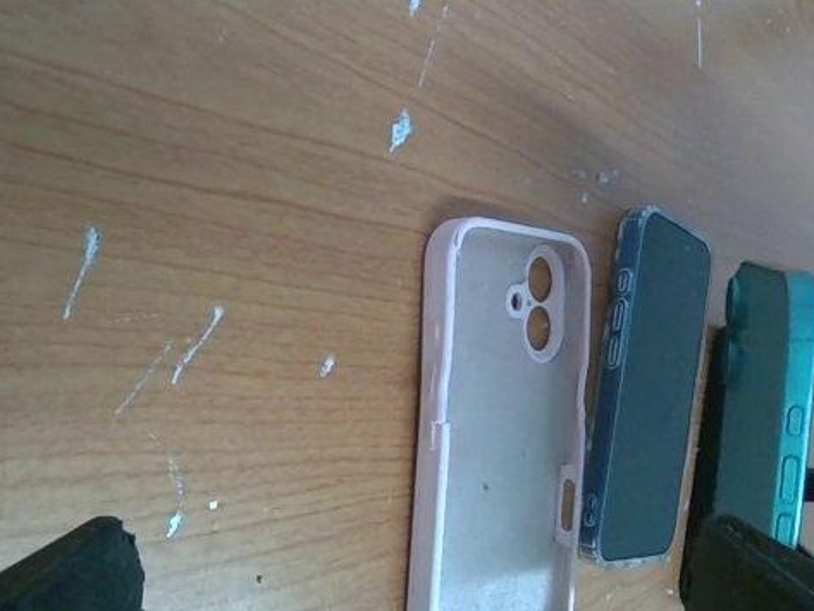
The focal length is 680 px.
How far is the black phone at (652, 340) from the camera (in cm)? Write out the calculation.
Actual size ≈ 14.8 cm
Endpoints: (621, 564), (670, 218)
Apparent size = sqrt((670 - 621)^2 + (564 - 218)^2) = 349 px
Depth = focal length * actual size / apparent size = 680 * 14.8 / 349 = 28.8 cm
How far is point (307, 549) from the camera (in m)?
0.177
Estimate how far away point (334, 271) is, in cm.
18.0
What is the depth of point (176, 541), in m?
0.151
